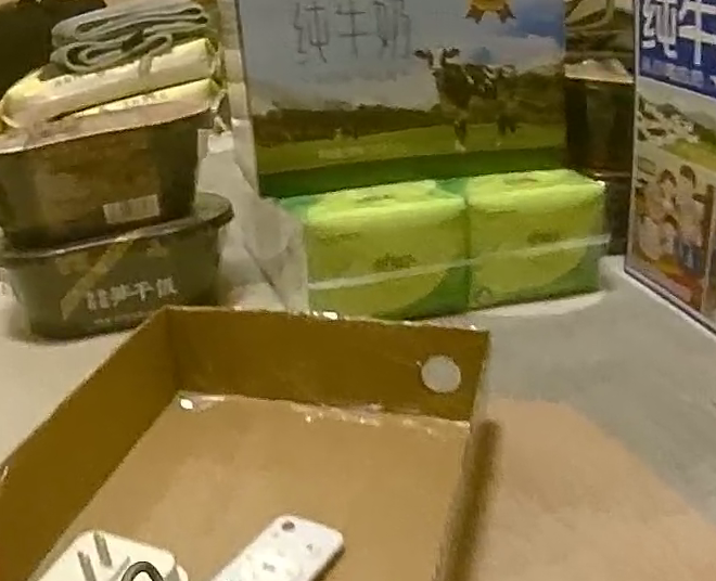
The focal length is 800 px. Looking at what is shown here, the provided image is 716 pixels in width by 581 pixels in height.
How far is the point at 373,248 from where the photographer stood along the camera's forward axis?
0.611 metres

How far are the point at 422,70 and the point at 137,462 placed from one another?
38.0cm

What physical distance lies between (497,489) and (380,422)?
0.311 ft

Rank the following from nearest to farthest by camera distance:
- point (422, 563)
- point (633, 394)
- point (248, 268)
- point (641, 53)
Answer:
1. point (422, 563)
2. point (633, 394)
3. point (641, 53)
4. point (248, 268)

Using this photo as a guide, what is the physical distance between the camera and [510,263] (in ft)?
2.150

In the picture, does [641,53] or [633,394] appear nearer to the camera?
[633,394]

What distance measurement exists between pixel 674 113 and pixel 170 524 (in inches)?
19.80

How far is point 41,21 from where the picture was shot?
1.454 meters

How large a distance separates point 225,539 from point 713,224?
0.447 m

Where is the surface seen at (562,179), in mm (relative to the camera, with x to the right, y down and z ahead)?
(175, -100, 683)

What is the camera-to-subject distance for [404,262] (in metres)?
0.622

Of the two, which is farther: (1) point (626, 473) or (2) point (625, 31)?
(2) point (625, 31)

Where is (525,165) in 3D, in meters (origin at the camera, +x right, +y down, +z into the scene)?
(0.146, -0.113, 0.698)

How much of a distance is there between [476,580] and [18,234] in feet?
1.515

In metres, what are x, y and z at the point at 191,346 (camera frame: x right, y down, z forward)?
(-0.110, 0.036, 0.529)

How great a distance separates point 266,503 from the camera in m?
0.432

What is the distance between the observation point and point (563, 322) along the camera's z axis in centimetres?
63.9

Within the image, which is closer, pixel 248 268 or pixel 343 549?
pixel 343 549

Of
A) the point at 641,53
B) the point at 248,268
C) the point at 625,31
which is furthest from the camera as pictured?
the point at 625,31

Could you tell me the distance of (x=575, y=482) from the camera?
44.7cm

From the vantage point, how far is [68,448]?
16.35 inches

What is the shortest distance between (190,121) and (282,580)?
15.80 inches

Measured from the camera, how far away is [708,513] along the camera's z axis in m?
0.417
